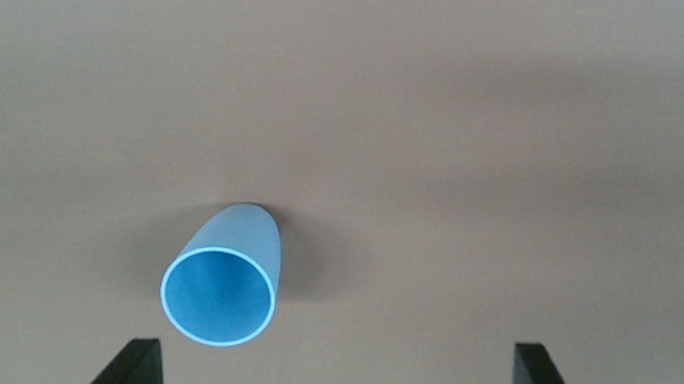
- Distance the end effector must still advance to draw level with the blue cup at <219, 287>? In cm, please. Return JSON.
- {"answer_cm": 30.4}
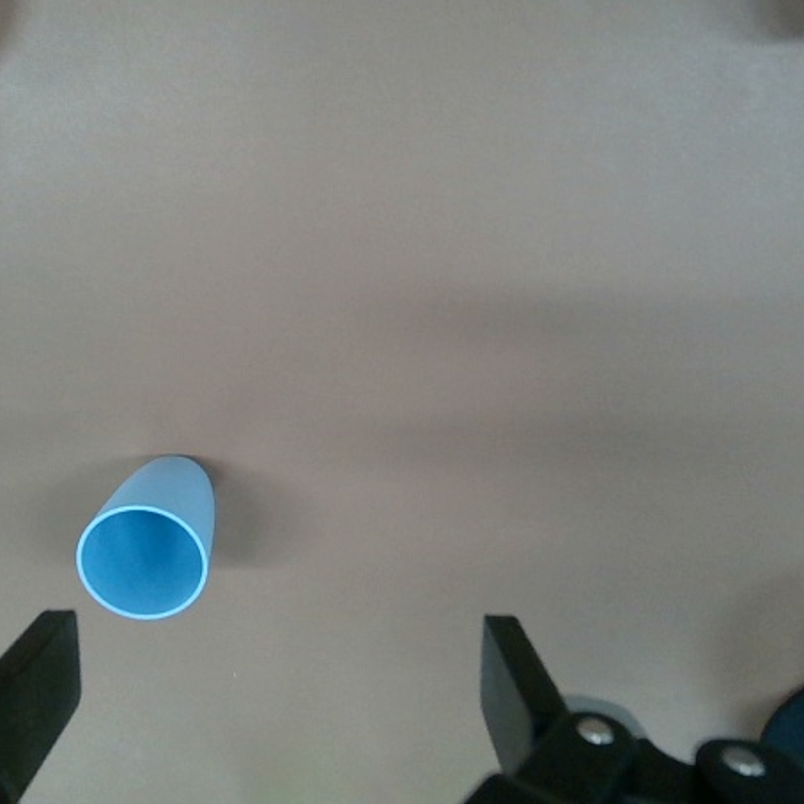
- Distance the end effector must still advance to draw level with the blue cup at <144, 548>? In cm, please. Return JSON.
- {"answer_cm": 30.6}
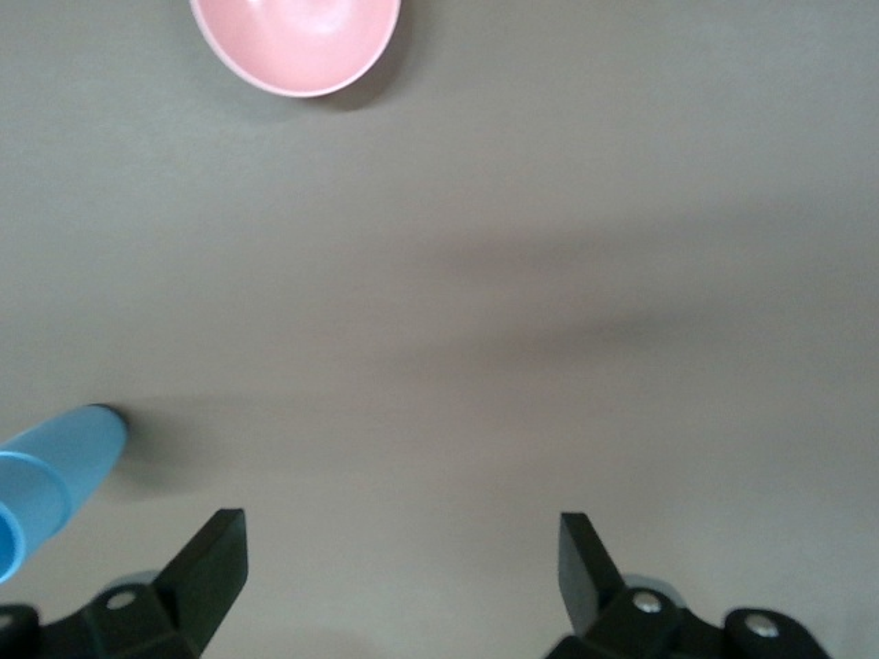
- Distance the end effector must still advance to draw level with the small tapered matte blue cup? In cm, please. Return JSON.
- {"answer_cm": 22.7}
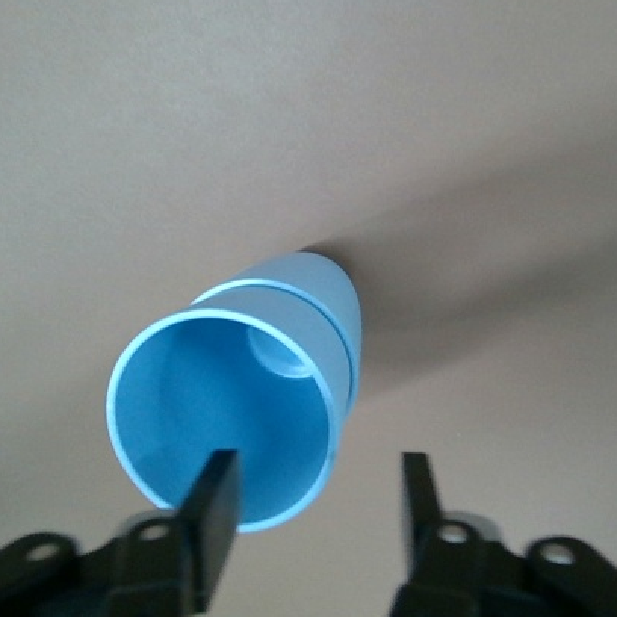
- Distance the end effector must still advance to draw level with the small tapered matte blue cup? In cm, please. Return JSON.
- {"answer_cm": 13.8}
